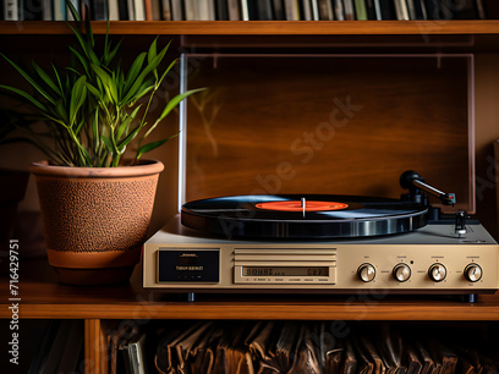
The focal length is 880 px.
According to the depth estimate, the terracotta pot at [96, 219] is 42 in from the camera.
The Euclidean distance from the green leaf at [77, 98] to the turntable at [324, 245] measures 14 in.
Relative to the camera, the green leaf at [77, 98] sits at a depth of 43 in.
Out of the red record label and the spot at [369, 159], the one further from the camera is the spot at [369, 159].
